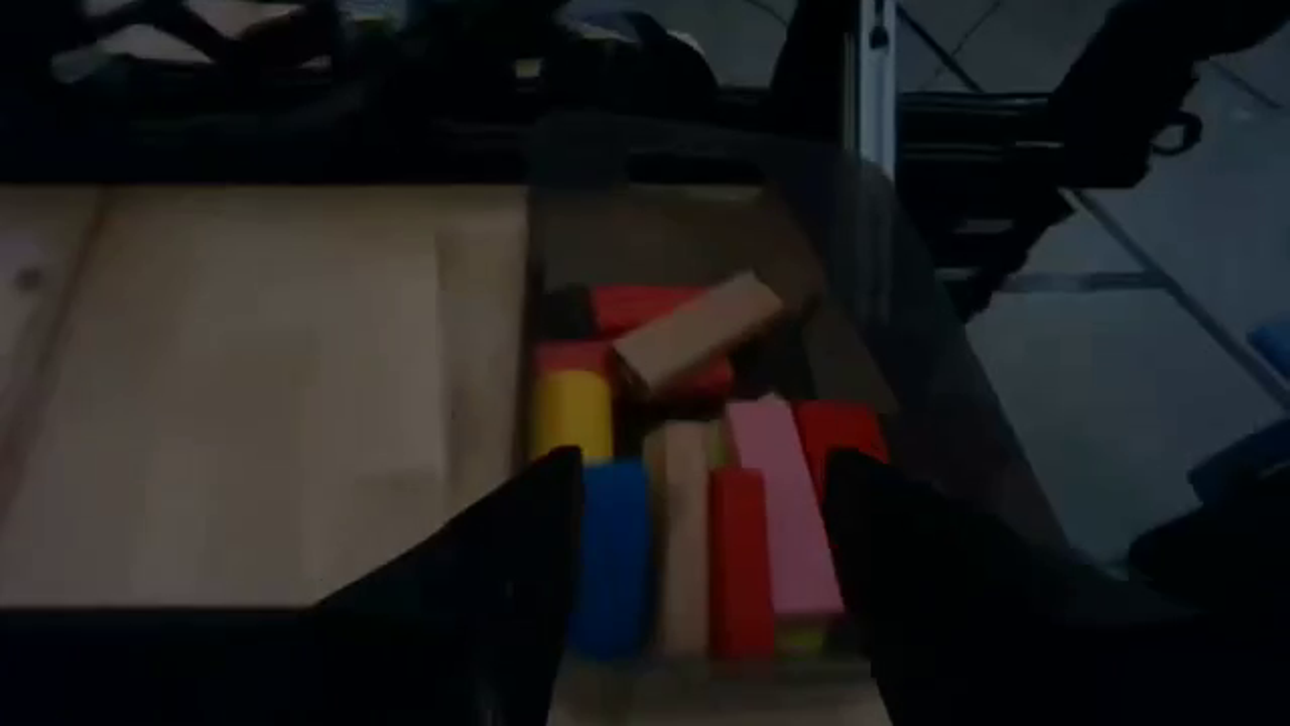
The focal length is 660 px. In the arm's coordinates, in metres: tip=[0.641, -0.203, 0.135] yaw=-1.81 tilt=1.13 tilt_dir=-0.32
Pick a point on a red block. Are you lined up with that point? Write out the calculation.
Red block: at (740, 624)
Going straight down, the gripper lands at: (641, 652)
Offset right in the image ≈ 0.024 m
Offset up in the image ≈ 0.005 m
Image right, in the arm's axes = (cos(yaw), sin(yaw)) = (cos(-1.81), sin(-1.81)) = (-0.237, -0.972)
Image up, in the arm's axes = (-sin(yaw), cos(yaw)) = (0.972, -0.237)
Move = offset right × image right + offset up × image up = 0.024 × (-0.237, -0.972) + 0.005 × (0.972, -0.237) = (-0.001, -0.025) m
Goal = tip + move = (0.641, -0.203) + (-0.001, -0.025) = (0.640, -0.228) m
Distance to move = √((-0.001)² + (-0.025)²) = 0.025 m
Lined up (within 0.02 m)? 0.025 ≥ 0.02, so no
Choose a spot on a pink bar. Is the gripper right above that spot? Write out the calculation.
Pink bar: at (762, 432)
Going straight down, the gripper lands at: (641, 652)
Offset right in the image ≈ 0.036 m
Offset up in the image ≈ 0.066 m
Image right, in the arm's axes = (cos(yaw), sin(yaw)) = (cos(-1.81), sin(-1.81)) = (-0.237, -0.972)
Image up, in the arm's axes = (-sin(yaw), cos(yaw)) = (0.972, -0.237)
Move = offset right × image right + offset up × image up = 0.036 × (-0.237, -0.972) + 0.066 × (0.972, -0.237) = (0.056, -0.051) m
Goal = tip + move = (0.641, -0.203) + (0.056, -0.051) = (0.697, -0.254) m
Distance to move = √(0.056² + (-0.051)²) = 0.076 m
Lined up (within 0.02 m)? 0.076 ≥ 0.02, so no
